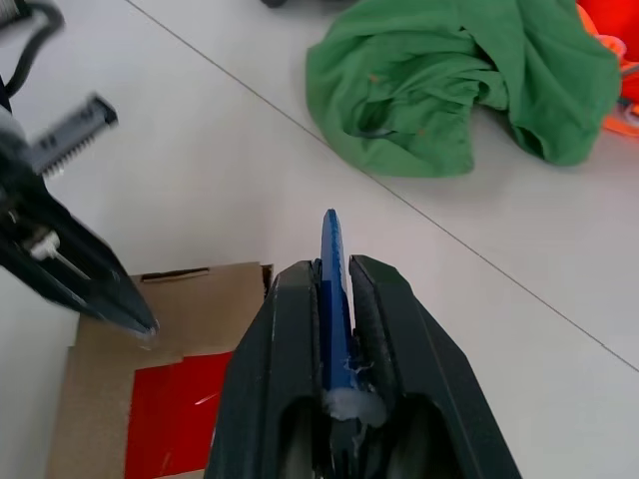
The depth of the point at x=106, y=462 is 15.9cm.
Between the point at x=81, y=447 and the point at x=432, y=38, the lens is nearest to the point at x=81, y=447.
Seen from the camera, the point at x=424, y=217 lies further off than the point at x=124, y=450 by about 16.1cm.
